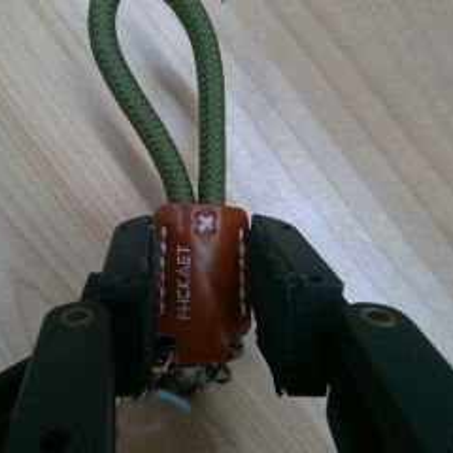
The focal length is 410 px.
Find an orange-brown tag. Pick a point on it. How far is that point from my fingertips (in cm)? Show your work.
Where the fingertips would meet: at (199, 250), depth ≈ 11.2 cm
Orange-brown tag: at (202, 304), depth ≈ 9.5 cm
Ahead = object depth − fingertip depth = 9.5 − 11.2 = -1.7 cm
Right of the fingertips ≈ -0.1 cm
Down from the fingertips ≈ 1.2 cm
Distance = √(ahead² + right² + down²) = √((-1.7)² + (-0.1)² + 1.2²) = 2.1 cm
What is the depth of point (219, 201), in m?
0.10
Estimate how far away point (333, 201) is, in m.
0.13
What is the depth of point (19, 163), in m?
0.14
